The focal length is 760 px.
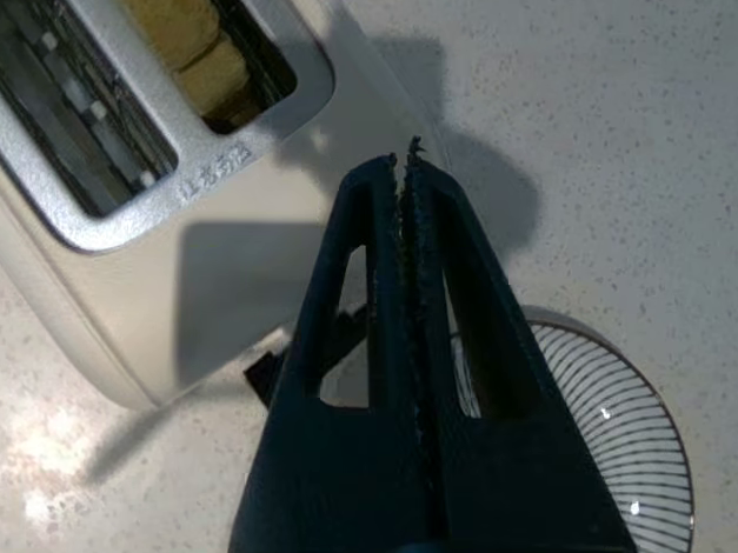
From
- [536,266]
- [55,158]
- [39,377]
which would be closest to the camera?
[55,158]

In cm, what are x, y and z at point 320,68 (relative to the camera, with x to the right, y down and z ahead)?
(-1.4, -6.1, 21.8)

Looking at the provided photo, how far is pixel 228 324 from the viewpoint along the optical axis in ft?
0.695

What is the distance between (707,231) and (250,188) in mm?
320

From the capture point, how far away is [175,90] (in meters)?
0.209

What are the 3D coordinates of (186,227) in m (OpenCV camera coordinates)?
(-0.051, -0.014, 0.206)

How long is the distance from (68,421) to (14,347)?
0.140 feet

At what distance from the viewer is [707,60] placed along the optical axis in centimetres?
44.2

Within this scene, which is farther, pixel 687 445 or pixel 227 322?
pixel 687 445

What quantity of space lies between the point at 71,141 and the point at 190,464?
0.676 feet

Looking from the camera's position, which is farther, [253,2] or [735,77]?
[735,77]

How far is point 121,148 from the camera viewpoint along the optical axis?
206 millimetres

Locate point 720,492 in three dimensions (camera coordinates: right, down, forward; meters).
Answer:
(0.192, 0.117, 0.435)

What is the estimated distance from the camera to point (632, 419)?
0.396 metres

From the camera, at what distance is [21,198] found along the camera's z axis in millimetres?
195

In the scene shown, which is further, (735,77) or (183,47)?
(735,77)

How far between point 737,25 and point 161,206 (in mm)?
387

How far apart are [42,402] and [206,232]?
0.626ft

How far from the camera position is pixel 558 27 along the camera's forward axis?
16.56 inches

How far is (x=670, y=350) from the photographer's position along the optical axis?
1.410 feet

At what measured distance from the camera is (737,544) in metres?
0.436

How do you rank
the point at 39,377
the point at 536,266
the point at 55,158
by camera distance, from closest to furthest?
the point at 55,158 → the point at 39,377 → the point at 536,266

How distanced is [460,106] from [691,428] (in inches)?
8.54
